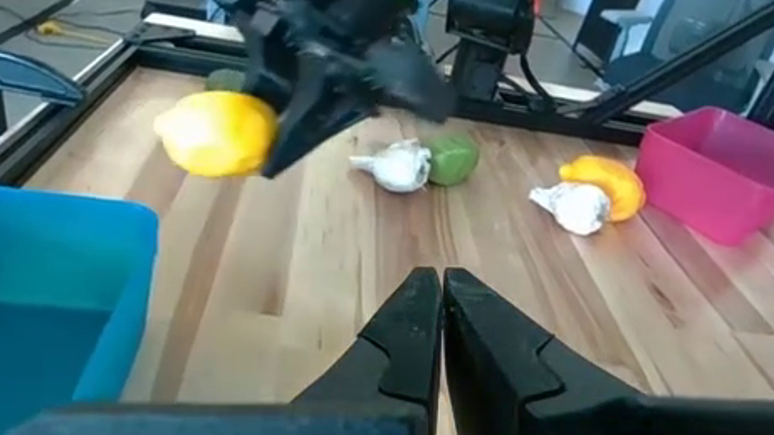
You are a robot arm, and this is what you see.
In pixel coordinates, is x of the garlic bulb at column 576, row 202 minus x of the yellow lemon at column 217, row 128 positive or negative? Positive
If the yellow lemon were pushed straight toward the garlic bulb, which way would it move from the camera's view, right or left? Right
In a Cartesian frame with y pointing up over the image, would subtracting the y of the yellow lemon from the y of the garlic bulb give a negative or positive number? Negative
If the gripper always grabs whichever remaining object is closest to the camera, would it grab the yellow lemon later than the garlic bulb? No
